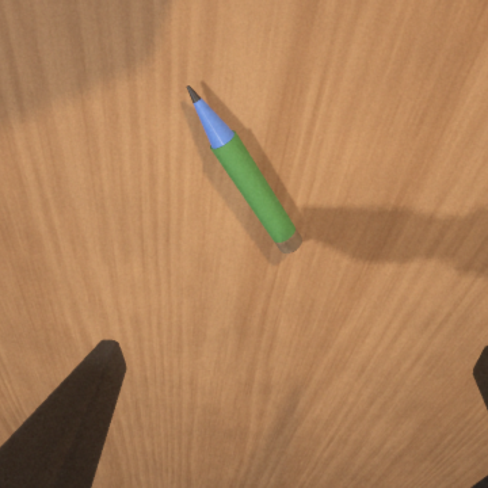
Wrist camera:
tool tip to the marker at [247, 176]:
78 mm
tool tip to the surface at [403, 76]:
107 mm
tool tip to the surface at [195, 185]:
96 mm
